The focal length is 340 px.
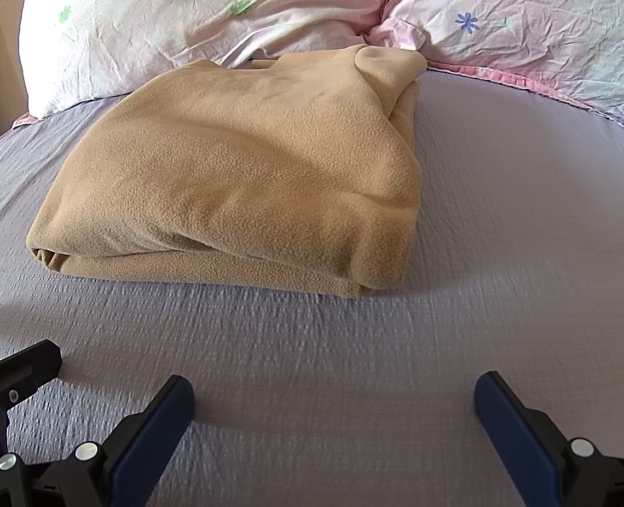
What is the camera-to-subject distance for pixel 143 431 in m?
0.072

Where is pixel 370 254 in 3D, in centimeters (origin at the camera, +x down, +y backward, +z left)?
(0.0, -10.6, -1.9)

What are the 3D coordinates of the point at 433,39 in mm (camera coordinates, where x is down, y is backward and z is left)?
(-240, -297, -127)

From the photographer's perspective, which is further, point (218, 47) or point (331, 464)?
point (218, 47)

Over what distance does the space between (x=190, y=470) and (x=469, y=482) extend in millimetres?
97

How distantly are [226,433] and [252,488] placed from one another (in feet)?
0.072

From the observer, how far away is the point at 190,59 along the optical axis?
1.018 feet

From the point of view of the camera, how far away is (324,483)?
9.0 centimetres

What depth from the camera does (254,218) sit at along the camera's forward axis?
110 millimetres

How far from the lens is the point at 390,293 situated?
0.139 meters

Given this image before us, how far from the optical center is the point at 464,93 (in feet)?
0.948

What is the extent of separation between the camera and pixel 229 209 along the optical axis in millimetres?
111

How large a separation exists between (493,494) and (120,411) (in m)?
0.143

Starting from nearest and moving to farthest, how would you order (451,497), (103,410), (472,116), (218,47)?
(451,497) < (103,410) < (472,116) < (218,47)

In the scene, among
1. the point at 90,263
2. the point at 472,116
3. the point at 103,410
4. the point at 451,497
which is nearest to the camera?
the point at 451,497

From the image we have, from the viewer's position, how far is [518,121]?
0.255m

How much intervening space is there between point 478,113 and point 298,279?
245 mm

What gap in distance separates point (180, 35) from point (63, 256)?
0.272 meters

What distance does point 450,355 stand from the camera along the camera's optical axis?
11.9 centimetres

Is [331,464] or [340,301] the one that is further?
[340,301]

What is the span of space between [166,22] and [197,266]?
12.30 inches

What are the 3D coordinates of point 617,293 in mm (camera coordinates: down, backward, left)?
(18, -132, -176)

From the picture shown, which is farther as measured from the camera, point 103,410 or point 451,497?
point 103,410
